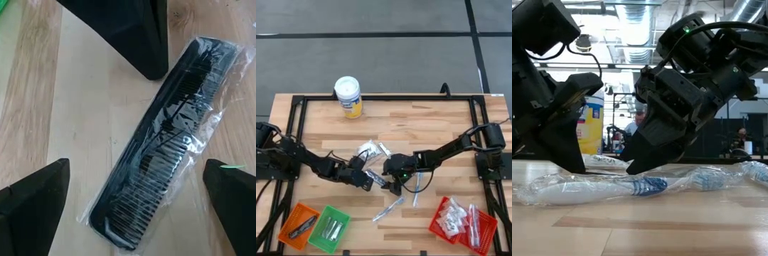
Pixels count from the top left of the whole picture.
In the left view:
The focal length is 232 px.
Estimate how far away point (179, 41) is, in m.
0.149
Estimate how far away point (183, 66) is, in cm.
14.0
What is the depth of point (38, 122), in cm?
16.2
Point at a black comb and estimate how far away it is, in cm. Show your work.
Pixel: (169, 142)
Edges: (107, 238), (219, 40)
Size in pixels = √((219 - 107)² + (238 - 40)²) = 227 px
Actual size ≈ 12.9 cm
Distance = focal length × actual size / size in pixels = 232 × 12.9 / 227 = 13.2 cm
